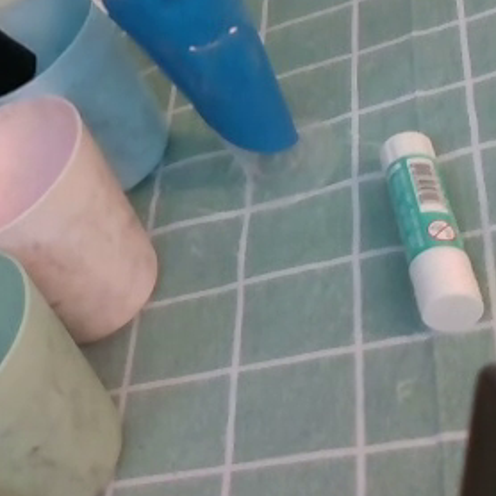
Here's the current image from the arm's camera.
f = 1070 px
[request] 2 in wide hole, the glue stick pass or not
(yes/no)
[reply] yes
[request] I'd like to know which is nearer the camera: the glue stick or the light blue cup located at 88,68.
[reply] the glue stick
